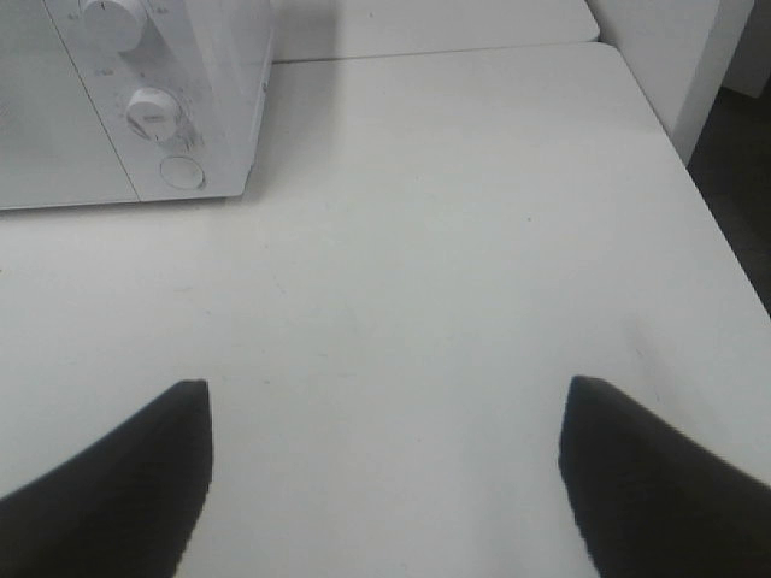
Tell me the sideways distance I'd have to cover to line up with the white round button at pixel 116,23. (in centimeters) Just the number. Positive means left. 16.7
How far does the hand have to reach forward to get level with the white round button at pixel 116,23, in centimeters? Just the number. 32.5
